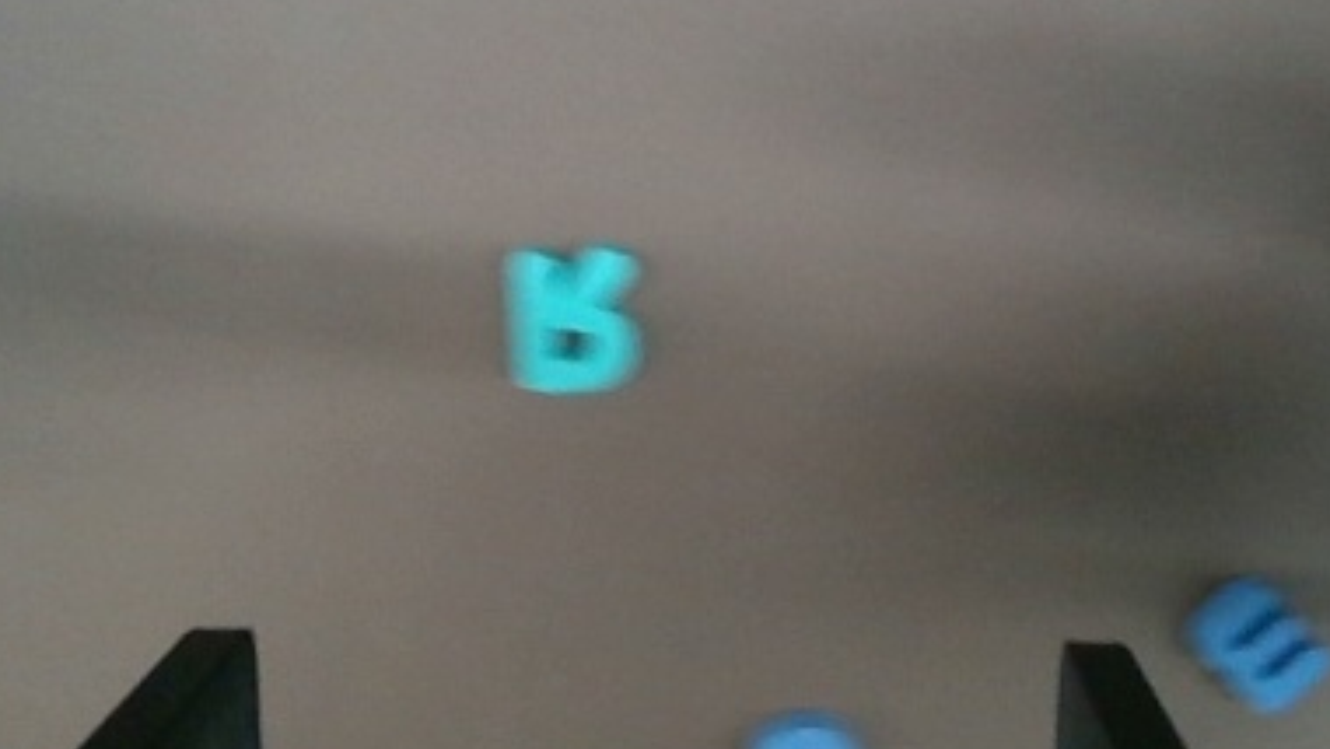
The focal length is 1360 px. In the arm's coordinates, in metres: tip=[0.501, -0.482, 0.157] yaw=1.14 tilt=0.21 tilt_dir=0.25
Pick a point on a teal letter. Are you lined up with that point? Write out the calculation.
Teal letter: at (575, 344)
Where the gripper would land: (611, 299)
Error right in the picture ≈ -0.008 m
Error up in the picture ≈ -0.013 m
Picture right, in the arm's axes = (cos(yaw), sin(yaw)) = (cos(1.14), sin(1.14)) = (0.418, 0.909)
Picture up, in the arm's axes = (-sin(yaw), cos(yaw)) = (-0.909, 0.418)
Move = error right × picture right + error up × picture up = -0.008 × (0.418, 0.909) + (-0.013) × (-0.909, 0.418) = (0.008, -0.013) m
Target = tip + move = (0.501, -0.482) + (0.008, -0.013) = (0.509, -0.495) m
Length of the move = √(0.008² + (-0.013)²) = 0.015 m
Lined up (within 0.02 m)? 0.015 < 0.02, so yes
